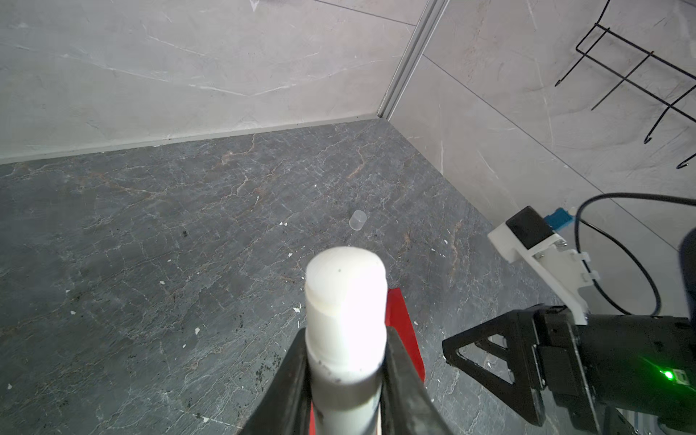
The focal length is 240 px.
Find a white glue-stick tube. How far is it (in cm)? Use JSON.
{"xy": [346, 274], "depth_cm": 6.7}
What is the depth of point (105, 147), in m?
0.36
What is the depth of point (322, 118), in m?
0.64
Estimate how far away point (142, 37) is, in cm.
32.5
